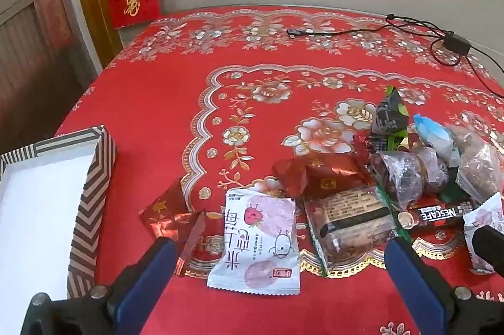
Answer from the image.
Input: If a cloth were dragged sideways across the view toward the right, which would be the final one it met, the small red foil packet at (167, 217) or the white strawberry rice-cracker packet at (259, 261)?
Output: the white strawberry rice-cracker packet
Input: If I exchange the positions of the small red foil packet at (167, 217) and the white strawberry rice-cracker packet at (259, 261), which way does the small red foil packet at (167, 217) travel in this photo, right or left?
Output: right
